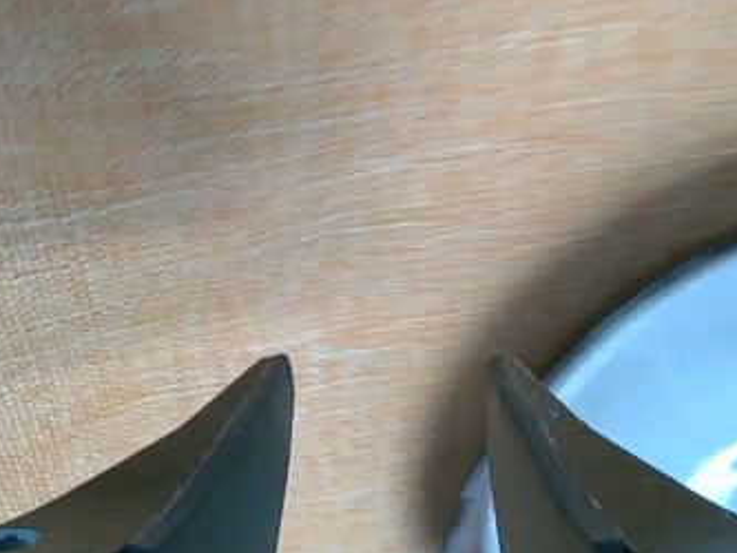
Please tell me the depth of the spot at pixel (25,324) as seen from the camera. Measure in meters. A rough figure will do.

0.17 m from the camera.

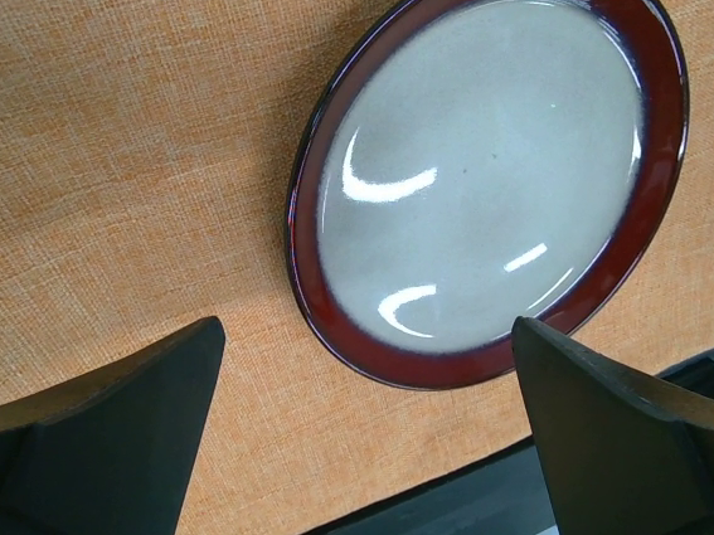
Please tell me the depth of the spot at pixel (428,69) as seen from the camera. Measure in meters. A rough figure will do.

0.19 m from the camera.

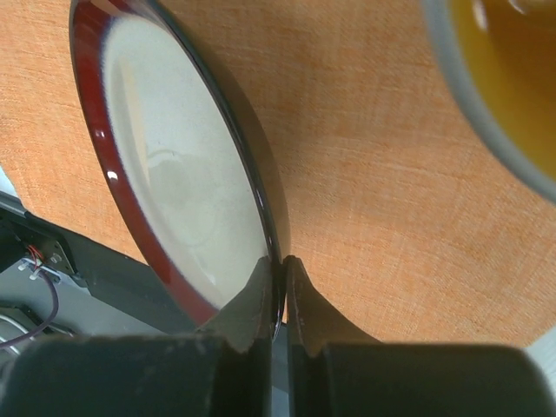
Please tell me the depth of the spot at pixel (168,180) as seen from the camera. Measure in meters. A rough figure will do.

0.21 m from the camera.

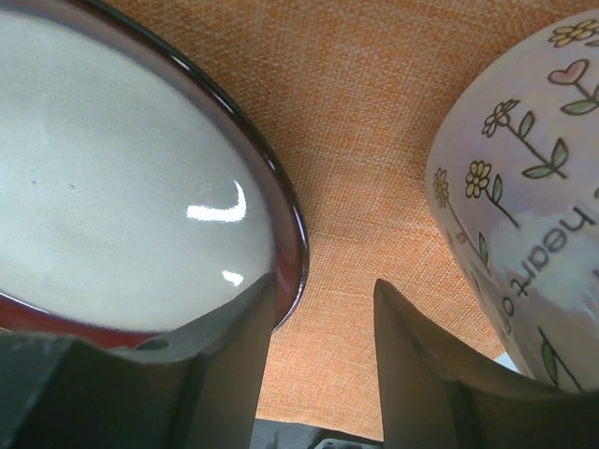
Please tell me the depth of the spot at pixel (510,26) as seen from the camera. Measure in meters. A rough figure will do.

0.10 m from the camera.

